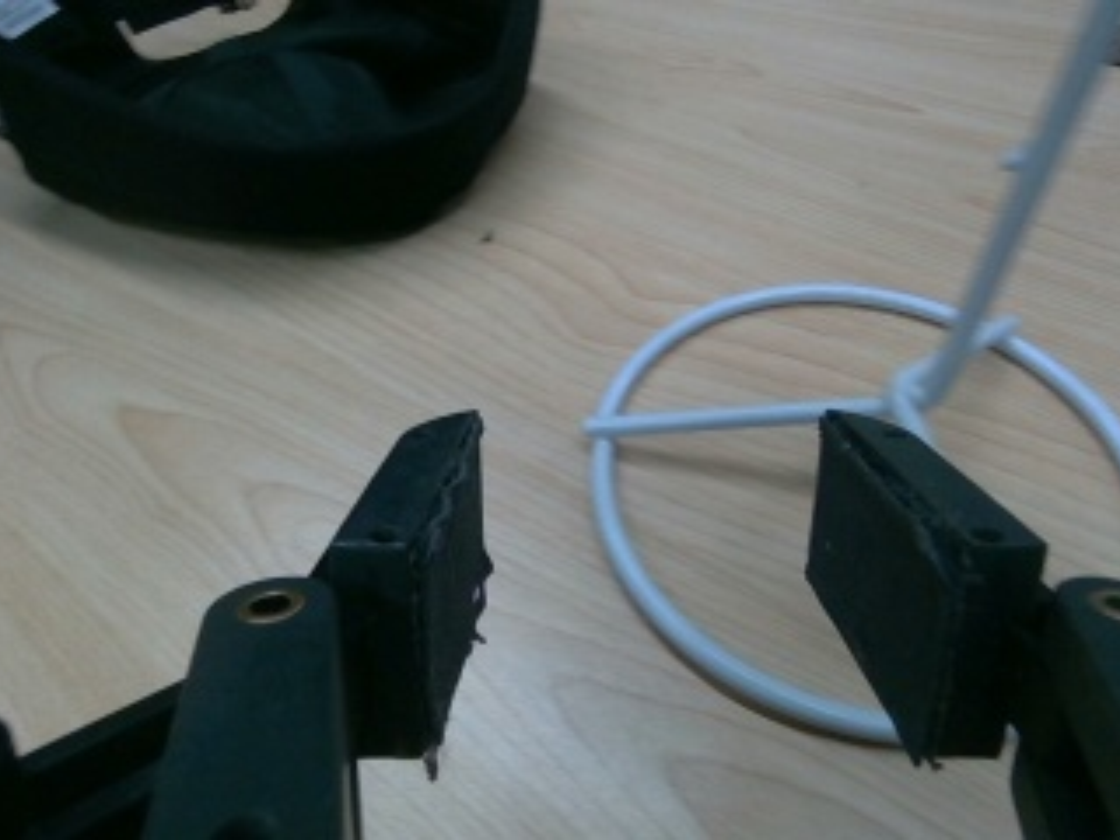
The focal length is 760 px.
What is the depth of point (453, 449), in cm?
9.0
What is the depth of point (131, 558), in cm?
18.4
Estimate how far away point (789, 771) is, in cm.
14.5
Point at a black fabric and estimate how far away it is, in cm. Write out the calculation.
Position in the image: (313, 131)
Opposite edges: (5, 119), (509, 119)
Size in the image = 509 - 5 = 504 px
Real size: about 16.8 cm
Distance = focal length * real size / size in the image = 760 * 16.8 / 504 = 25.3 cm
